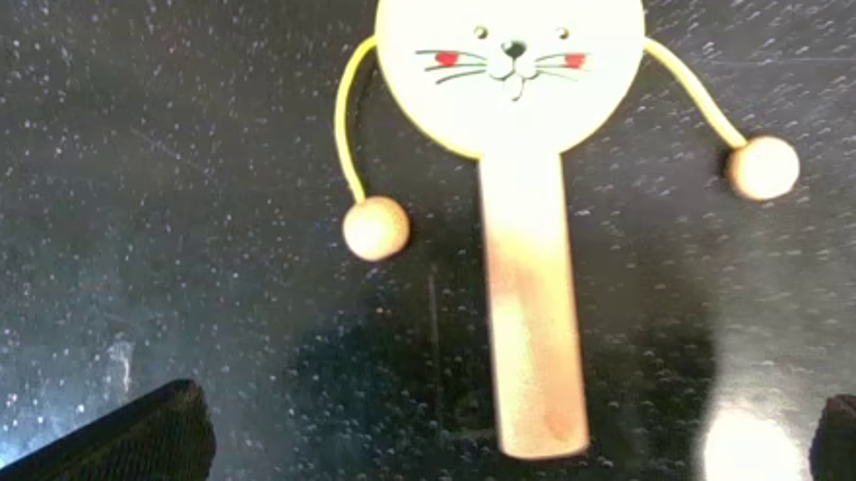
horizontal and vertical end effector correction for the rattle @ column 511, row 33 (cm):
left by 0.1; up by 4.6
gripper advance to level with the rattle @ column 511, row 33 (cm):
4.4
